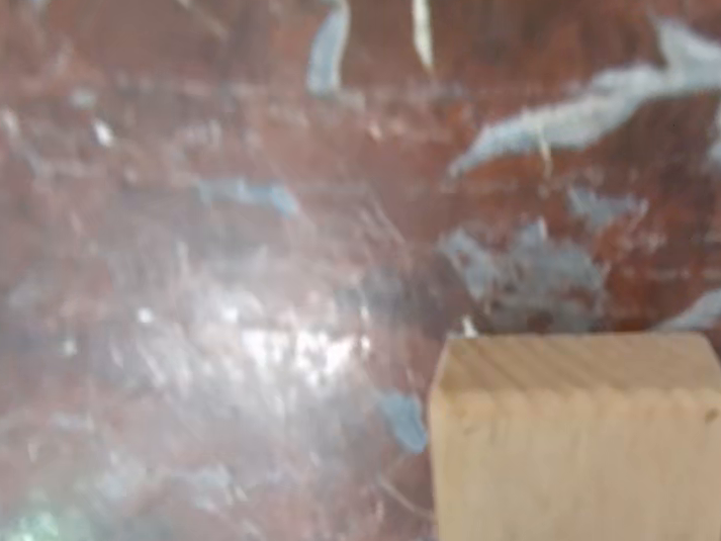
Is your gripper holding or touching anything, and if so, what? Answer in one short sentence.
No gripper fingers are visible, so I can't tell whether the wooden block at the lower right is being held.
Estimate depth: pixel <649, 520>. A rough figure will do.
6 cm
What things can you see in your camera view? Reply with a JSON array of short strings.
["pale wooden block", "scuffed reddish-brown surface", "grey-blue paint-like marks"]
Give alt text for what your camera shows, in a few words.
Pale wooden block against a worn reddish-brown surface
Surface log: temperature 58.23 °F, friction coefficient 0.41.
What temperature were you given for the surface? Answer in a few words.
58.23 °F
